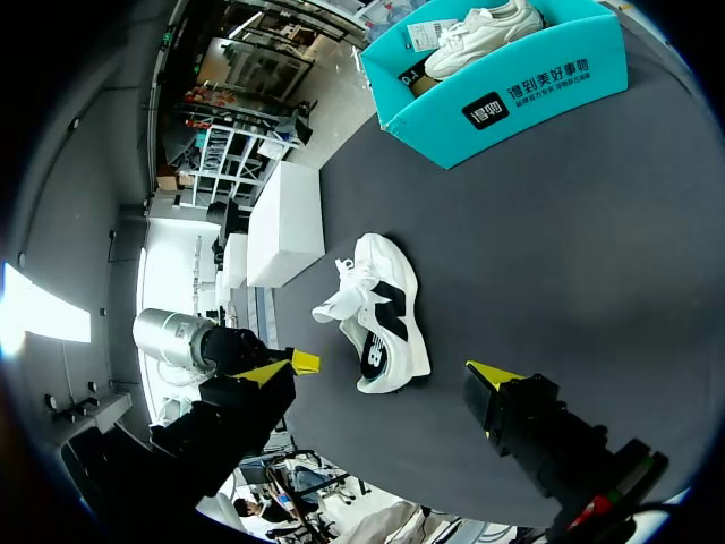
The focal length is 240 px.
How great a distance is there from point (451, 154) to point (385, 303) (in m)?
0.265

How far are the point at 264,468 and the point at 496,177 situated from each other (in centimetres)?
268.5

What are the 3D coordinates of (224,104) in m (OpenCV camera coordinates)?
(-2.135, -2.402, 2.084)

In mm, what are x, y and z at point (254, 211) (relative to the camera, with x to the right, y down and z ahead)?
(-493, -266, 818)

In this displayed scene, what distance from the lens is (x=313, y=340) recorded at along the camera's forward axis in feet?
2.261

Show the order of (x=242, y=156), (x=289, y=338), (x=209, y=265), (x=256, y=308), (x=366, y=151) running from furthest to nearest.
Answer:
(x=209, y=265)
(x=242, y=156)
(x=256, y=308)
(x=289, y=338)
(x=366, y=151)

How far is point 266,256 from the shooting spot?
2.073 feet

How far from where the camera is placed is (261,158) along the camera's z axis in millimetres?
3614

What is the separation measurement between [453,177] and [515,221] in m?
0.136

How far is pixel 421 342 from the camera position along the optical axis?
38.1 cm

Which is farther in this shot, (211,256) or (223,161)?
(211,256)

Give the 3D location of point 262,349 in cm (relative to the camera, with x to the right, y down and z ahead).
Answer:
(-16.5, 9.9, 29.6)

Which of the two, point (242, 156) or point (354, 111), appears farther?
point (242, 156)

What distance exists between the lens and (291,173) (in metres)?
0.634

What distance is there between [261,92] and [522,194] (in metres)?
5.633

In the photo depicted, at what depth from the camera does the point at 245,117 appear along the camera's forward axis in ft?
7.492

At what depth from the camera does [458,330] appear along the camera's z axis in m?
0.353

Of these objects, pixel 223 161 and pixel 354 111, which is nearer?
pixel 354 111

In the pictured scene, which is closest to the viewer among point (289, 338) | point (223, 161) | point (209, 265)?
point (289, 338)

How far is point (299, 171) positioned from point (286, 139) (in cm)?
296.2

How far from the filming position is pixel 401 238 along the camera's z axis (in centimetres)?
44.8

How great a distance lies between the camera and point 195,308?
299.0 cm

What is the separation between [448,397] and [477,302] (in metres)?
0.169
